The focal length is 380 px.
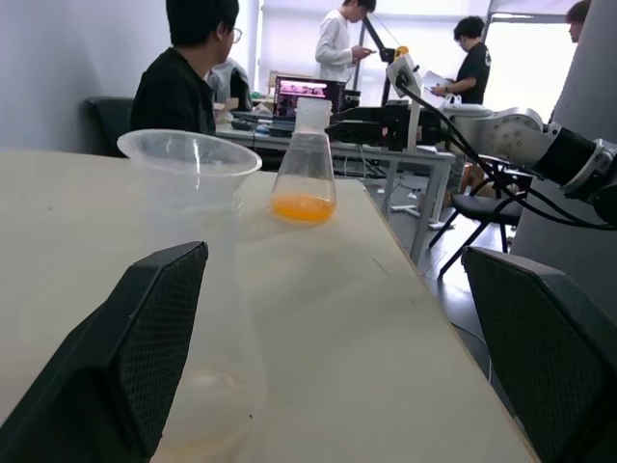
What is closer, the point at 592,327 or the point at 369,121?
the point at 592,327

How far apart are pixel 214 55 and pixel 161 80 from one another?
0.16m

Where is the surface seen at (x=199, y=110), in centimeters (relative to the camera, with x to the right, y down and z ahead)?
(-27.3, -30.7, 95.8)

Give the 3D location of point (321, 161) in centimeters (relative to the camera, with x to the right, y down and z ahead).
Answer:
(1.8, -9.3, 50.5)

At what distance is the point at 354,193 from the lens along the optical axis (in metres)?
0.67

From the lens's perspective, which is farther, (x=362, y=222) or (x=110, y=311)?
(x=362, y=222)

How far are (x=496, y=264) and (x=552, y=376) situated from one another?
0.089ft

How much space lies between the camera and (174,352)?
0.08 metres

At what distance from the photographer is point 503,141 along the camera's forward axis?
40.7cm

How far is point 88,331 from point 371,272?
350mm

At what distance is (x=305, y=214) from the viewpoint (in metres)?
0.50

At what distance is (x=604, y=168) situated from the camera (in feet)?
1.25

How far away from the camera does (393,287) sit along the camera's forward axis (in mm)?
371

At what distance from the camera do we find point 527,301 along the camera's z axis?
0.07 meters

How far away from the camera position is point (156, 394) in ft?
0.23

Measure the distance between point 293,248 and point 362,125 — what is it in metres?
0.16

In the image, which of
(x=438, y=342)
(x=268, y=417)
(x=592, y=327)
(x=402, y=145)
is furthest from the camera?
(x=402, y=145)

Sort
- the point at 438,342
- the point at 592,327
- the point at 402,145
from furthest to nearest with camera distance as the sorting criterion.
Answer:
the point at 402,145 → the point at 438,342 → the point at 592,327

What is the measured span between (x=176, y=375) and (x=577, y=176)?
448 millimetres

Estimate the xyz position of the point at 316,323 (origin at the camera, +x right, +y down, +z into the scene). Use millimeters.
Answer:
(7, 72, 299)

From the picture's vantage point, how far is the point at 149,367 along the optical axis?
0.07 metres

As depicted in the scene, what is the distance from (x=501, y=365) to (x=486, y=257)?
0.03 m
